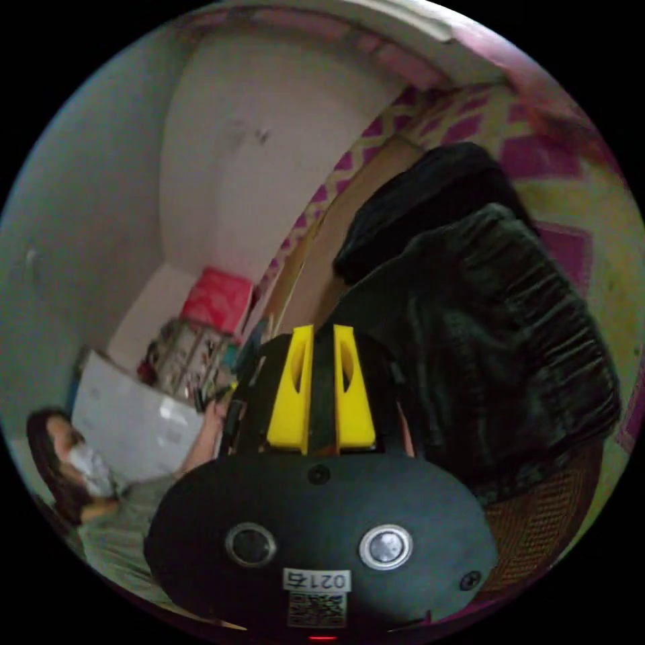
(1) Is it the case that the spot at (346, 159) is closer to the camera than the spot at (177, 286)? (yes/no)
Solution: Yes
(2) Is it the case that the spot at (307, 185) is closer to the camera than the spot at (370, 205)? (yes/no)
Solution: No
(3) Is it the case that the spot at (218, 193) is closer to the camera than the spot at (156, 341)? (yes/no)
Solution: Yes
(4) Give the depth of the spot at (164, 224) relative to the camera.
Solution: Looks like 2.10 meters.
